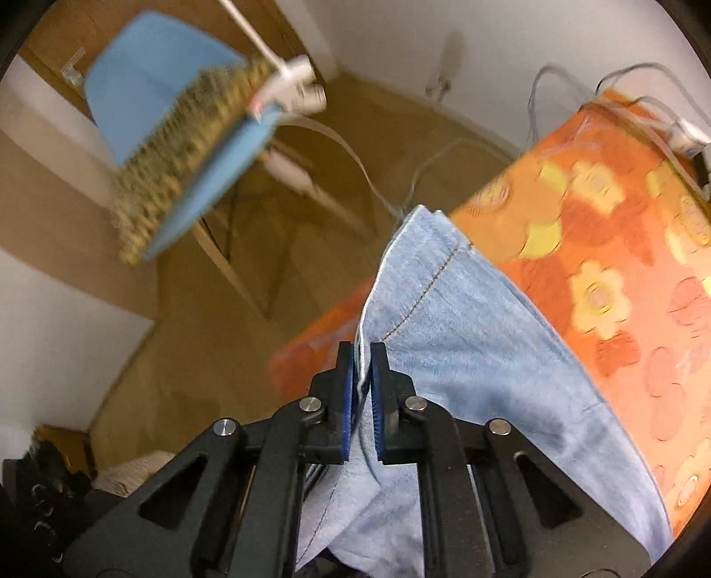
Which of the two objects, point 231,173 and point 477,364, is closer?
point 477,364

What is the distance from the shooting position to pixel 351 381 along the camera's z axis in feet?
0.306

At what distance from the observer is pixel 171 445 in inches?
30.07

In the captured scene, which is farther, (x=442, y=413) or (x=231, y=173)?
(x=231, y=173)

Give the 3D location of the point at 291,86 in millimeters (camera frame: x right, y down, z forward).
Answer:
(-87, -262, 293)

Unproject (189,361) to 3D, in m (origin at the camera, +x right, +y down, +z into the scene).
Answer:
(-0.611, 0.286, 0.844)

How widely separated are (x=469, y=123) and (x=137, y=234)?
0.841 m

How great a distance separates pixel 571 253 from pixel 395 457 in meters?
0.219

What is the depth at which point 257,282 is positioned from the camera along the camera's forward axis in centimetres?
80.9

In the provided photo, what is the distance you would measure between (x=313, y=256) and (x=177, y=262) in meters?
0.787

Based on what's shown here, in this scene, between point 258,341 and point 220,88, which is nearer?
point 220,88

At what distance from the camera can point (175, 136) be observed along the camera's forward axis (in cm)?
36.7

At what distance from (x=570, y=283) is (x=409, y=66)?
867 millimetres

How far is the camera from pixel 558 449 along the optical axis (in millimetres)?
122

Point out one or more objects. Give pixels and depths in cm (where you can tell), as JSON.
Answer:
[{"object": "pants", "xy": [467, 334]}, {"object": "bedspread", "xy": [622, 289]}, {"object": "patterned cushion", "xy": [178, 147], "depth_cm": 30.9}]

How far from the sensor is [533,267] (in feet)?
0.632

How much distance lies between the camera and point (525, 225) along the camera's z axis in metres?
0.208

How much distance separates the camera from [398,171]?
2.406 feet
